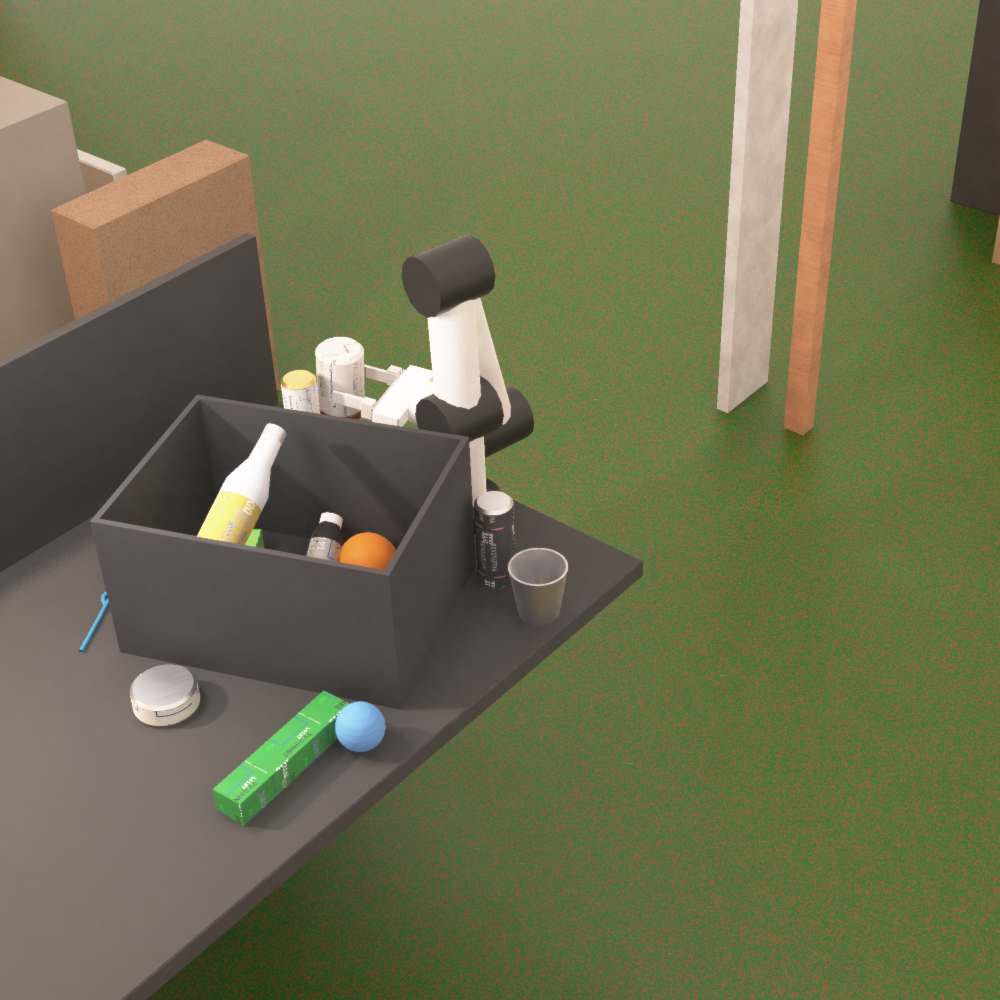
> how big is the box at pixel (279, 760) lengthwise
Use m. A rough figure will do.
0.2 m
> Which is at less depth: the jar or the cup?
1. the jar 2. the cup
2
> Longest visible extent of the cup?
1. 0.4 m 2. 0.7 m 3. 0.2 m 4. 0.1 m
4
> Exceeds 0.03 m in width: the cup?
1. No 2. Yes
2
